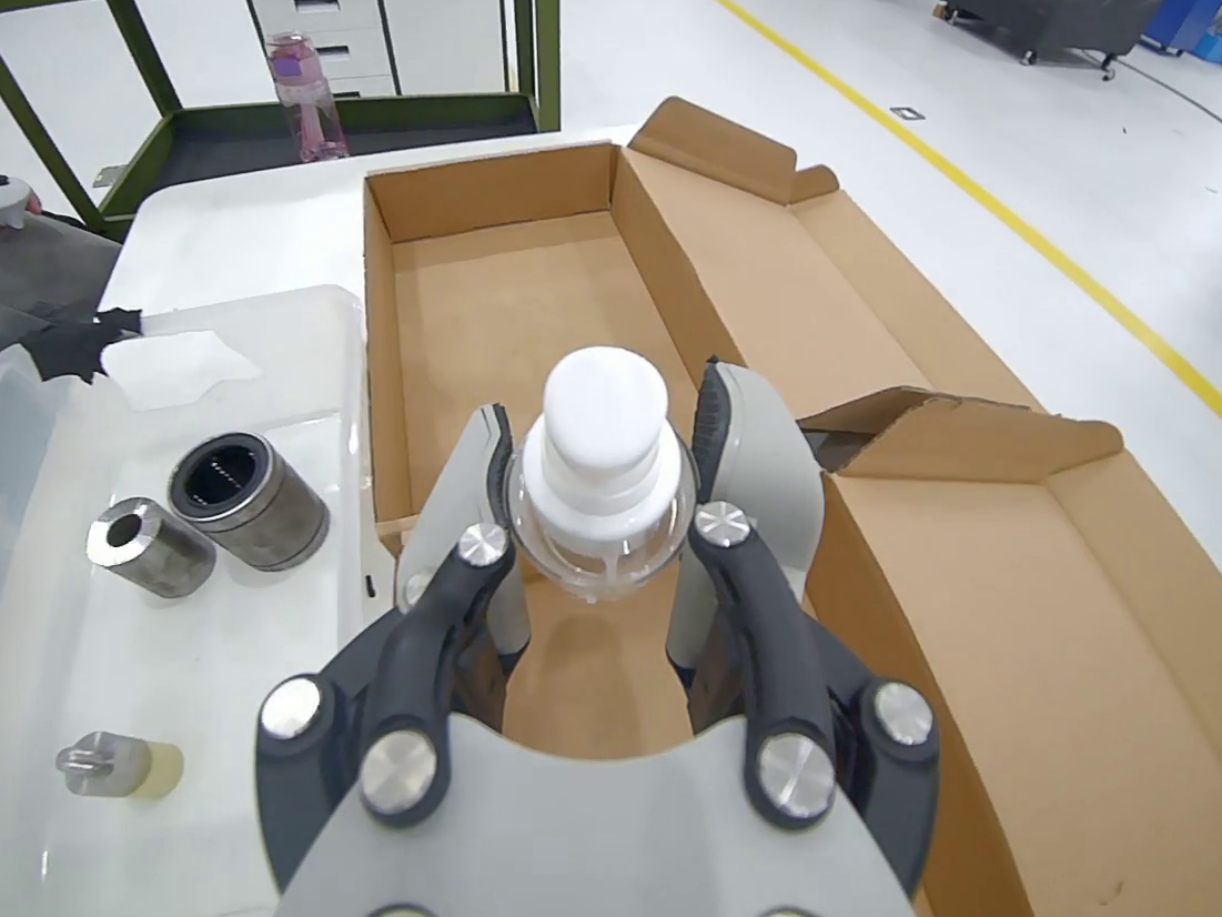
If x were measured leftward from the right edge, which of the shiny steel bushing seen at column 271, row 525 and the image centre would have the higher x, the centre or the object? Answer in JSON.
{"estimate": "the object"}
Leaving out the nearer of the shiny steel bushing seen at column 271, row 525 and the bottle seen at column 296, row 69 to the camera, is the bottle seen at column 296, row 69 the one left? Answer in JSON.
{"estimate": "yes"}
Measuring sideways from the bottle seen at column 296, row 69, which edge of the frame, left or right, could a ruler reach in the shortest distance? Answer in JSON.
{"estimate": "left"}
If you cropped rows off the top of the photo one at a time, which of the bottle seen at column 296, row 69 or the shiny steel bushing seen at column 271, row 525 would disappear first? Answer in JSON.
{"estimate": "the bottle"}
